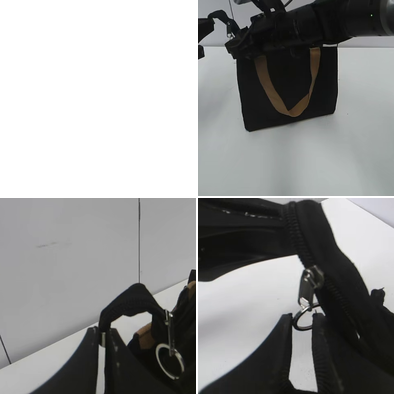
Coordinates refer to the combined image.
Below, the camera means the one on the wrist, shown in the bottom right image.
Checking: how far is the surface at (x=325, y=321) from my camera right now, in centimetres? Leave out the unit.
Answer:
10.6
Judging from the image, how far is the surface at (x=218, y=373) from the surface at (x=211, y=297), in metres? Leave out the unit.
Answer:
0.169
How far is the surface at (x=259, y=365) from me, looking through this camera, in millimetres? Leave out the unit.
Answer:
71
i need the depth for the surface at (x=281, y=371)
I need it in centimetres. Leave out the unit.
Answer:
7.0
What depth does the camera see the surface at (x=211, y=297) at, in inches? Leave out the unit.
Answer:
16.7
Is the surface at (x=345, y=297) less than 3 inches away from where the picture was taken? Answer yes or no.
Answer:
no
